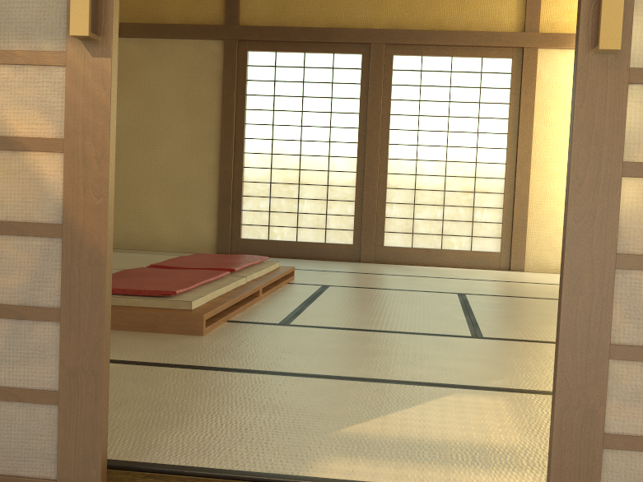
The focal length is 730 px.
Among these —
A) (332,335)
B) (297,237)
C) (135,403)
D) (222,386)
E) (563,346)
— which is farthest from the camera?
(297,237)

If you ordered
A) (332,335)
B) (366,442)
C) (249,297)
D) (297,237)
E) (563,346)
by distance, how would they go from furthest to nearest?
(297,237) → (249,297) → (332,335) → (366,442) → (563,346)

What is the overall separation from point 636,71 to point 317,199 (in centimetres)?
622

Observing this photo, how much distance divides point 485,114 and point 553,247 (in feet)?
4.92

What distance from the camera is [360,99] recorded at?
7.43m

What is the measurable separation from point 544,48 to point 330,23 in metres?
2.15

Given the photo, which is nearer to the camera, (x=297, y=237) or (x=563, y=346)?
(x=563, y=346)

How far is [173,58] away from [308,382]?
5767mm

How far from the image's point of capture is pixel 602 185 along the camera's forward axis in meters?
1.40

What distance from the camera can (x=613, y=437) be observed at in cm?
143

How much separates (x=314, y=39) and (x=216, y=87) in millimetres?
1146

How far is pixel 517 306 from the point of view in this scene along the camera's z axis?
189 inches

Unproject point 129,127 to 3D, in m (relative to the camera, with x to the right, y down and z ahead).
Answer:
(-2.03, -1.21, 7.80)

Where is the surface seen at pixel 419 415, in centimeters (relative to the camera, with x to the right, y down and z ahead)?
(31, 56, 231)

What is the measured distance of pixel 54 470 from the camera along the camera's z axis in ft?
5.27

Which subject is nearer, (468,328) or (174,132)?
(468,328)

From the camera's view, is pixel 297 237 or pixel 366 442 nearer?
pixel 366 442

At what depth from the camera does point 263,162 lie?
300 inches

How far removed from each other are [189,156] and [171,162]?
0.67 feet

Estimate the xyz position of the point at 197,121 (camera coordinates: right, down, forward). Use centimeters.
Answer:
(-130, -125, 769)

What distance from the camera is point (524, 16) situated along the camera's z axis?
716 cm

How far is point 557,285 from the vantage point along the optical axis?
20.3 ft

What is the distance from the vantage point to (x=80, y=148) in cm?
155
